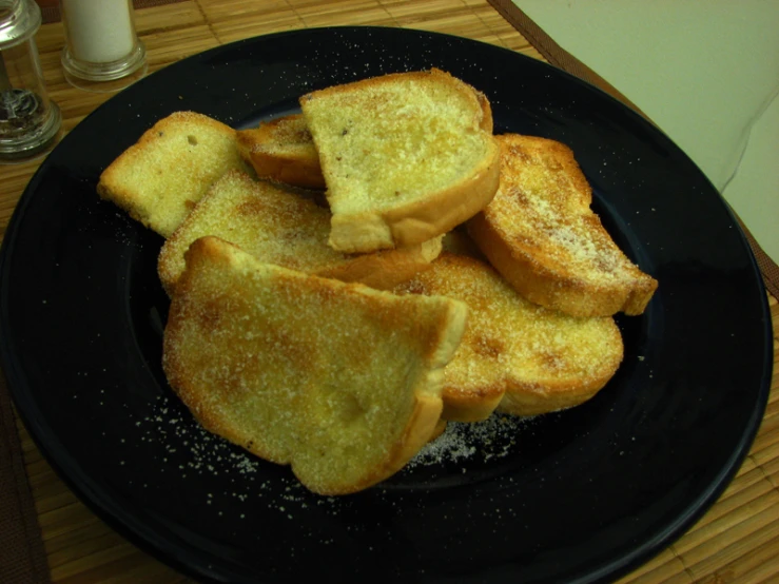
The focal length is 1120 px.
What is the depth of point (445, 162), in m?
0.450
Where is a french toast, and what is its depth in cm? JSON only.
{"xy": [308, 366], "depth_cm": 40.7}
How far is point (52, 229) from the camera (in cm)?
46.2
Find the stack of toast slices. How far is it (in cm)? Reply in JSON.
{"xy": [375, 275], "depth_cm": 43.9}
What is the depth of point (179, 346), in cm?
42.7
